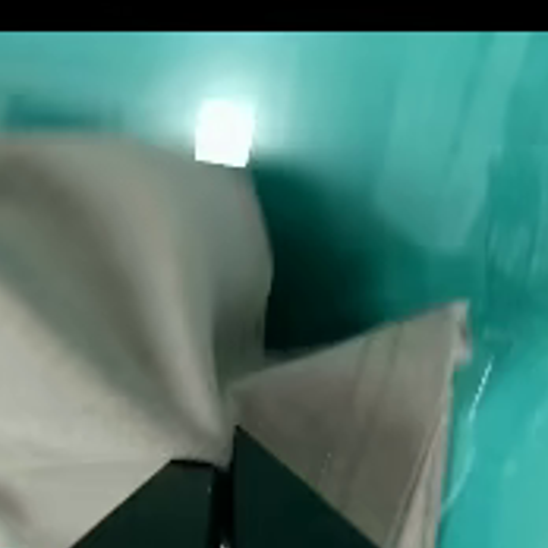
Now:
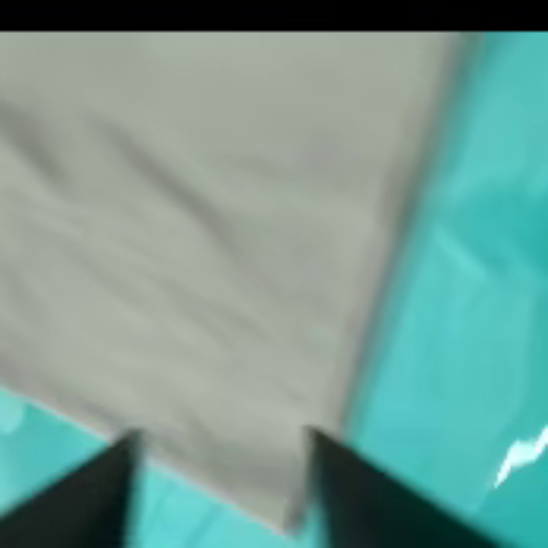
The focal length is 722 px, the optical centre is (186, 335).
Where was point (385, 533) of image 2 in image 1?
on the gripper
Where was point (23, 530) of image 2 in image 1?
on the gripper
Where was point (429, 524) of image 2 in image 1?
on the gripper
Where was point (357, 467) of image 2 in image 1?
on the gripper
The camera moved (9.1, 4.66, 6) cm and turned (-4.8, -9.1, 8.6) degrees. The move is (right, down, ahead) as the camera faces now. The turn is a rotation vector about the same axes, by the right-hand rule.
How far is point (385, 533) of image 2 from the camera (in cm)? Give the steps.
Same point in image 1: it moves with the camera, so can't triangulate
Depth by eye ~ 11.1 cm
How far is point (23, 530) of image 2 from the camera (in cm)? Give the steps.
Same point in image 1: it moves with the camera, so can't triangulate
Depth by eye ~ 11.4 cm
